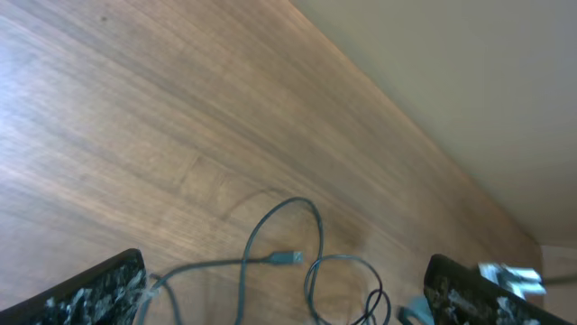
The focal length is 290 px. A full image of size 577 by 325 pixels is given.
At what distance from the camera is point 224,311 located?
0.997 ft

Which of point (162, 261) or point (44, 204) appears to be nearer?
point (44, 204)

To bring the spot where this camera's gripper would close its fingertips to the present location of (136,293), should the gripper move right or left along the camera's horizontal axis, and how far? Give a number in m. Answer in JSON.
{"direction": "left", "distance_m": 0.047}

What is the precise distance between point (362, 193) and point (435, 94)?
231 millimetres

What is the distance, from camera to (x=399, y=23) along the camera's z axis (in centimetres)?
42.7

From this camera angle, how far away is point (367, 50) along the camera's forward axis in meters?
0.485

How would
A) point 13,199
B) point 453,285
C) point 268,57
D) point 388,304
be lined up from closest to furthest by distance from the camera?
point 453,285 → point 13,199 → point 268,57 → point 388,304

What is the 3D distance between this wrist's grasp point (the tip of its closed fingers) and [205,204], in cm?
23.6

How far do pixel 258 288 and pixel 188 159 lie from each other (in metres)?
0.163

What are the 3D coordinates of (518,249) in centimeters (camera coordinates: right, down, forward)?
(57.8, 21.7, 72.7)

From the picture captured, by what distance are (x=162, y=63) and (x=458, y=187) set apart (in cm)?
60.3

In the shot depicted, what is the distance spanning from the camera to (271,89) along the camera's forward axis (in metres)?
0.392

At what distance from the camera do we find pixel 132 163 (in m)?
0.282

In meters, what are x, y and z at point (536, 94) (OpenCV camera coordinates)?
(0.383, -0.106, 0.447)

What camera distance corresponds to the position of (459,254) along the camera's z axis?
572 millimetres

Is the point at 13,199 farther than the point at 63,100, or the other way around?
the point at 63,100

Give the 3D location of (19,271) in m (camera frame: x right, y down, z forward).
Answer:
(-0.209, 0.084, 0.224)

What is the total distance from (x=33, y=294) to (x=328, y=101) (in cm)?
39.4

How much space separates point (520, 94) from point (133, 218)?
567mm

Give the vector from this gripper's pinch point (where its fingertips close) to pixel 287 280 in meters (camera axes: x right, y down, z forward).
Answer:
(-0.002, 0.107, 0.256)

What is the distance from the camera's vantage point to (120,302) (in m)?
0.082

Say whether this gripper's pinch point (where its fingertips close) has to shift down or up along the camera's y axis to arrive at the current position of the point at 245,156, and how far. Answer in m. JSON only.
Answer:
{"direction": "up", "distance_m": 0.042}

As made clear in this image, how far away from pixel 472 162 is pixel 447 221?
0.159 meters

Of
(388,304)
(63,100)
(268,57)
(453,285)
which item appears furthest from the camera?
(388,304)

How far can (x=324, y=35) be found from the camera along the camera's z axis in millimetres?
471

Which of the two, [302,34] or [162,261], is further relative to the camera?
[302,34]

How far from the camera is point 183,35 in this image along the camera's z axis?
33.7 cm
